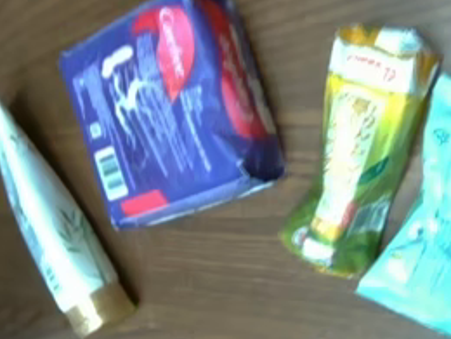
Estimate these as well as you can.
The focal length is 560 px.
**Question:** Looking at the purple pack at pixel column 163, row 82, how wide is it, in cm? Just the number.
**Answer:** 12.5

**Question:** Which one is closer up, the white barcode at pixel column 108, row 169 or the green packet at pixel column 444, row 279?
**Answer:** green packet

